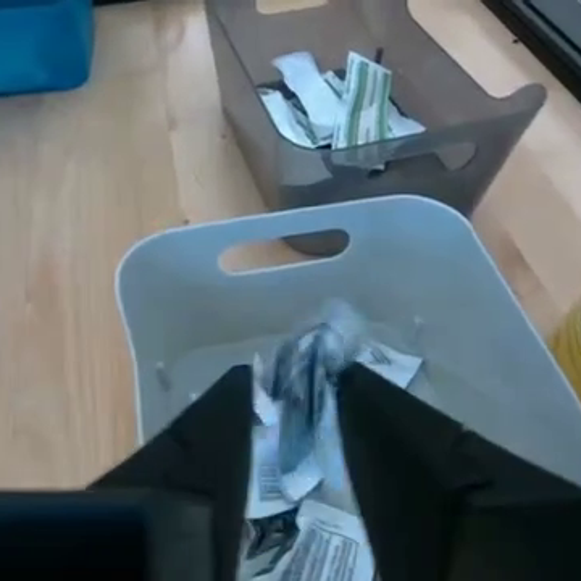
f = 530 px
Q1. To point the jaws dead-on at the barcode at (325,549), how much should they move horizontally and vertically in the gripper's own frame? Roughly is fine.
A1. It's 2 centimetres to the right and 10 centimetres down.

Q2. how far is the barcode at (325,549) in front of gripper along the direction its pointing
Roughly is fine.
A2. About 5 centimetres.

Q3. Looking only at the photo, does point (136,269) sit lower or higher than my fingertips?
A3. Point (136,269) is higher in the photo.

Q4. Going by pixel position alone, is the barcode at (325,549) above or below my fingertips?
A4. The barcode at (325,549) appears below the fingertips in the camera image.

